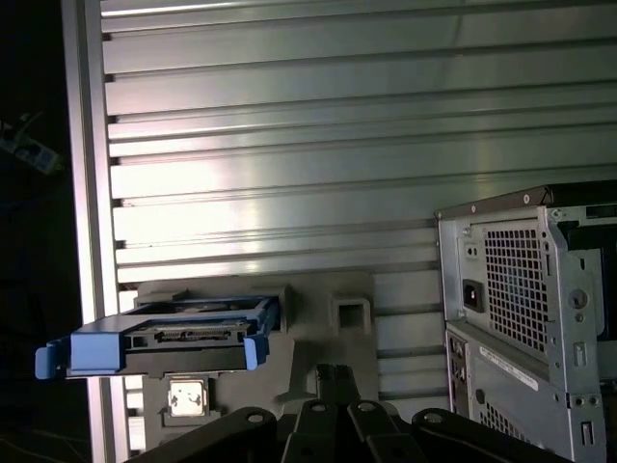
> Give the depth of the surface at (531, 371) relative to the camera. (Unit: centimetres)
21.2 cm
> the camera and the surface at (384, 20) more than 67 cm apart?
no
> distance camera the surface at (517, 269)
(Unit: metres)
0.245 m
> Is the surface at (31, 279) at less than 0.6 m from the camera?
no
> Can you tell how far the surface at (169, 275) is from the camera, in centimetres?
35.7 cm
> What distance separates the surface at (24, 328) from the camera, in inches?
45.8 in
